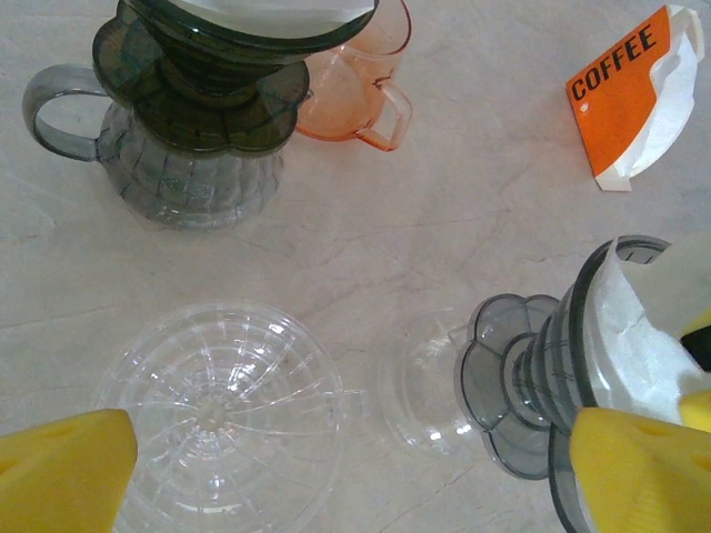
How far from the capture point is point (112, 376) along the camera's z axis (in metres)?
0.24

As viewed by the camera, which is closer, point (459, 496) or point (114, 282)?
point (114, 282)

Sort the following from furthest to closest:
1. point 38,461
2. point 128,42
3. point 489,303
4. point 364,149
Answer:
point 364,149, point 489,303, point 128,42, point 38,461

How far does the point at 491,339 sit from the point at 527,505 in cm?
17.9

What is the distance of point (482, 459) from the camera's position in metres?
0.31

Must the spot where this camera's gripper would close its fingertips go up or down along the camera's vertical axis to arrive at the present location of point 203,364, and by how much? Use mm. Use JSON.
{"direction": "down", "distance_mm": 23}

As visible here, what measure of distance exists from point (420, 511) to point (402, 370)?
9.1cm

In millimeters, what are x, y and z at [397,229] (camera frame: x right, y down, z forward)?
(37, -30, 340)

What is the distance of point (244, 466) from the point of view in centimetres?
25.2

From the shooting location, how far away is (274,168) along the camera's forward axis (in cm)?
27.9

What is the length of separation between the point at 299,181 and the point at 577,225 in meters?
0.28

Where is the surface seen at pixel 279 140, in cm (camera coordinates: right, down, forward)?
(-3.3, -6.1, 20.8)

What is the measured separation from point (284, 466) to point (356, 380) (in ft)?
0.23

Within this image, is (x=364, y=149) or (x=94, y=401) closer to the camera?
(x=94, y=401)

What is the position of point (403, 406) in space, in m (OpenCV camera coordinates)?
(0.038, 0.096, 0.301)

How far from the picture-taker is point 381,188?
34.6 cm

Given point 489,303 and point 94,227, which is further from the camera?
point 94,227

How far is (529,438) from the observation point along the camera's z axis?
206 mm

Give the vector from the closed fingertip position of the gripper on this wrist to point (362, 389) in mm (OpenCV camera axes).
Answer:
(8, 46, 201)

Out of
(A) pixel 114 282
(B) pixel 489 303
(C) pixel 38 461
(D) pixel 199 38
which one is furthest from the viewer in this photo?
(A) pixel 114 282

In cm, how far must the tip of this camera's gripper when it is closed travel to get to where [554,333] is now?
10.6

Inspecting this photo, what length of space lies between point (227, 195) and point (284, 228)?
0.06 metres

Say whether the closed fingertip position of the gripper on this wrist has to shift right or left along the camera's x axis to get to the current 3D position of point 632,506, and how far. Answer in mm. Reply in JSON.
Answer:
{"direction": "right", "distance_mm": 48}

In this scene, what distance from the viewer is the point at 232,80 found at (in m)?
0.17

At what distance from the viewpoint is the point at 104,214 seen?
0.26 metres

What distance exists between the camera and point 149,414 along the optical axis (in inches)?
9.51

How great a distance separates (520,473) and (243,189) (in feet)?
0.69
